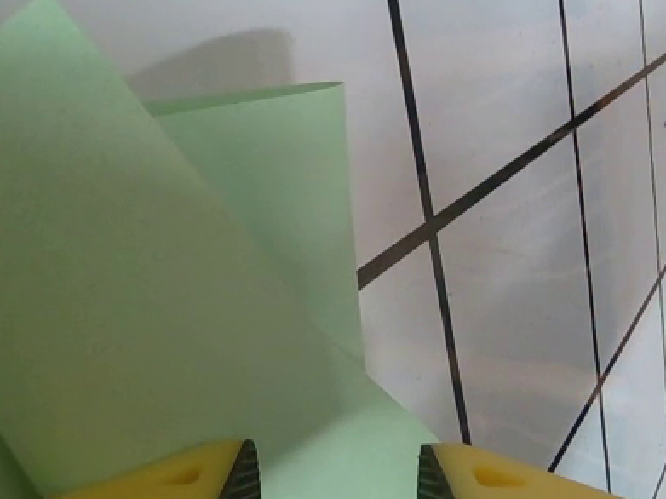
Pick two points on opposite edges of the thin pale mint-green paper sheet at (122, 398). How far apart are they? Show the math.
True span ~ 4.2 cm
Endpoints: (32, 477), (272, 269)
Apparent span = sqrt((272 - 32)**2 + (477 - 269)**2) = 318 px
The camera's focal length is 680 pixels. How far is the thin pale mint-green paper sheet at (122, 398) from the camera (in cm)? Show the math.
Distance = focal length * true span / apparent span = 680 * 4.2 / 318 = 9.0 cm
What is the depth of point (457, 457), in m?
0.083
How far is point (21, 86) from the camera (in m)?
0.074
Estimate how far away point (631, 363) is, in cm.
28.8
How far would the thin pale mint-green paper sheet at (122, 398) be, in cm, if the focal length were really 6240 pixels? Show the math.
Distance = focal length * true span / apparent span = 6240 * 4.2 / 318 = 82.4 cm
